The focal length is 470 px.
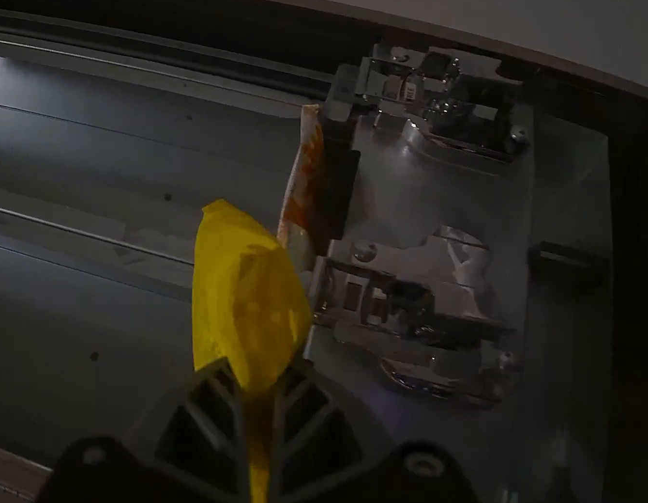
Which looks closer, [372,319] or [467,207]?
[372,319]

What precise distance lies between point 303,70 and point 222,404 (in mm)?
238

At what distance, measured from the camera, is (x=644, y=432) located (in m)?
0.21

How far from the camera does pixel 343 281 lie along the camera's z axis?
0.22 m

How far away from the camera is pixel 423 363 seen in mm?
211

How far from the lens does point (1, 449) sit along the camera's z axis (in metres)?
0.17

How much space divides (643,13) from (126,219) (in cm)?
47.9

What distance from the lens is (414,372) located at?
0.21 metres

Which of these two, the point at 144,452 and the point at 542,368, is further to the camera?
the point at 542,368

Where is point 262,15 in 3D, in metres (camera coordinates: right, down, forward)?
(-0.035, -0.144, 0.274)

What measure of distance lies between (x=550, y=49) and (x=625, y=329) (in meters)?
0.23

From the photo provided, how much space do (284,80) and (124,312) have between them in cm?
18.3

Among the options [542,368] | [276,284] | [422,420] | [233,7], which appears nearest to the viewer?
[276,284]

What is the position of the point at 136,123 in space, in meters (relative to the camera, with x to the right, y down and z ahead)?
(-0.142, -0.098, 0.342)

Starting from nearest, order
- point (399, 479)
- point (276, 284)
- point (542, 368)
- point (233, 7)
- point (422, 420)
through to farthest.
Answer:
point (399, 479)
point (276, 284)
point (422, 420)
point (542, 368)
point (233, 7)

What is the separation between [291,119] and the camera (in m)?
0.28

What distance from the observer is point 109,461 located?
0.239 ft

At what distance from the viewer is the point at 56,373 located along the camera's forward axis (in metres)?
0.28

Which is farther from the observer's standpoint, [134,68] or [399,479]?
[134,68]

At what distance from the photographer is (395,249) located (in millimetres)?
227

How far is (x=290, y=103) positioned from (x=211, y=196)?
3.89 inches

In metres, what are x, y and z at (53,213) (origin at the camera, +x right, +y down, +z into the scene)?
(-0.144, -0.020, 0.232)

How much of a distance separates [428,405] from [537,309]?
0.280 ft
